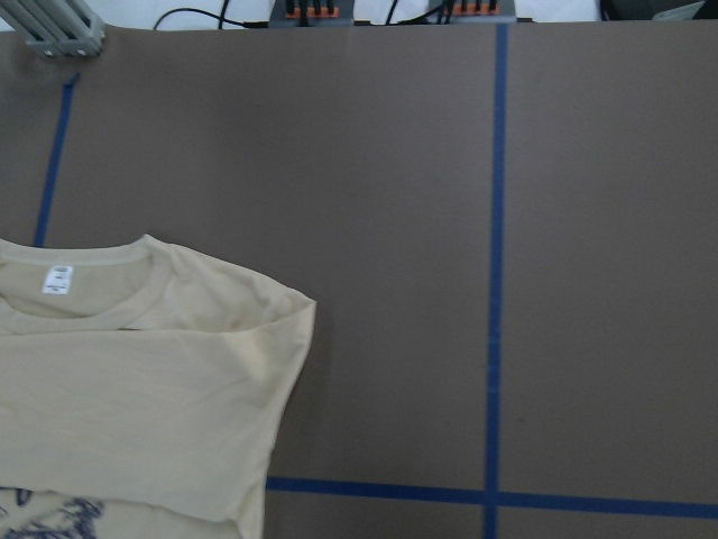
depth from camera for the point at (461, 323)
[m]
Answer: 0.41 m
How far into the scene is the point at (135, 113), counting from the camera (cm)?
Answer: 48 cm
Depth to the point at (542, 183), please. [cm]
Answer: 43 cm
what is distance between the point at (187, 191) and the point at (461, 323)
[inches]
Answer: 10 in
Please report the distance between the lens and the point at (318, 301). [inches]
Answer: 17 in
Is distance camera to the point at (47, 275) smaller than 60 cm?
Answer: Yes
